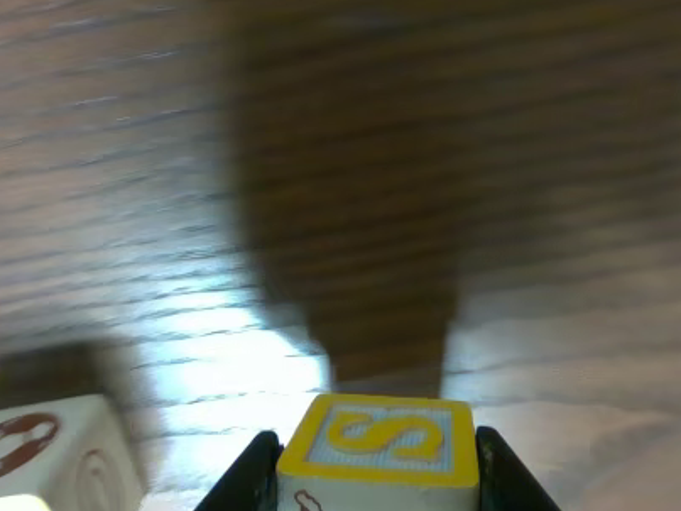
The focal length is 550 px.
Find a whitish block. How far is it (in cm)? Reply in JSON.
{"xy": [379, 459], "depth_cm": 8.1}
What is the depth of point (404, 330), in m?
0.117
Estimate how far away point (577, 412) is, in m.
0.126
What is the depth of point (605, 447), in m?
0.130
